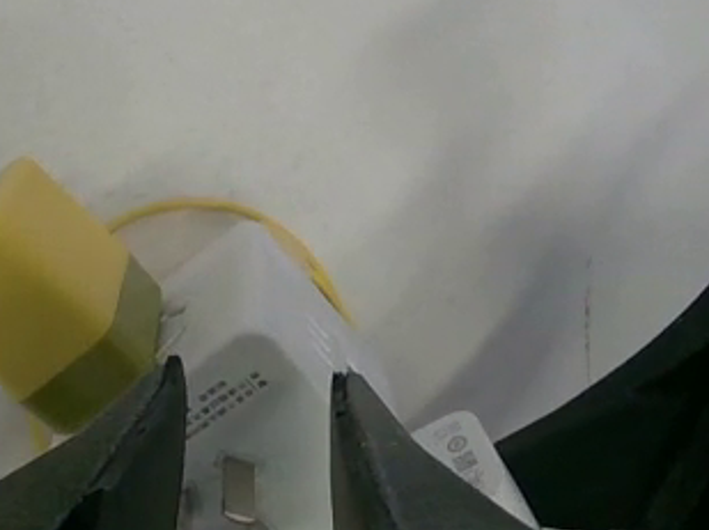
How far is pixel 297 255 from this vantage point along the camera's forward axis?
1.023 feet

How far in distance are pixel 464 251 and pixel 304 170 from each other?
8.3 centimetres

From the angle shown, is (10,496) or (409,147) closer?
(10,496)

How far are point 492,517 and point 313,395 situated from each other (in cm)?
9.5

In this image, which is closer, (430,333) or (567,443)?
(567,443)

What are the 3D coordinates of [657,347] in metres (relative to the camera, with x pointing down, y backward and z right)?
(0.022, -0.245, 0.081)

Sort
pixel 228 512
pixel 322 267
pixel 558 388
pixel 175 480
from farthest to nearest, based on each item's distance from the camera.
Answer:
pixel 558 388 > pixel 322 267 > pixel 228 512 > pixel 175 480

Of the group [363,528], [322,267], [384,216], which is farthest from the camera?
[384,216]

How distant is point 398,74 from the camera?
0.360 m

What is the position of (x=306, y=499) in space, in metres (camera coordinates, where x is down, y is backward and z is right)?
(0.050, -0.189, -0.010)

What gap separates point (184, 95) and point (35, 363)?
14.5cm

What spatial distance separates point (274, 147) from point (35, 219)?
0.150 meters

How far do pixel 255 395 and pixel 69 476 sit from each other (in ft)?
0.277

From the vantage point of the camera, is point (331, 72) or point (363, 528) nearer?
point (363, 528)

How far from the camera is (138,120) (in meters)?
0.281

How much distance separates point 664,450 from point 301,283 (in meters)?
0.113

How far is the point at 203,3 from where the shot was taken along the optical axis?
0.305 metres

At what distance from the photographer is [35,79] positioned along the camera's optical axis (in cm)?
26.1

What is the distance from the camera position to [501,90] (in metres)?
0.400

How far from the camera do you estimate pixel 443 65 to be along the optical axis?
37.8cm

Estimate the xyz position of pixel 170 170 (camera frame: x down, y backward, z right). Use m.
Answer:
(-0.030, -0.286, -0.059)

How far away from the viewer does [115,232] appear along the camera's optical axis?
0.270 m

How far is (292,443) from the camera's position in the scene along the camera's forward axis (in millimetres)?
183
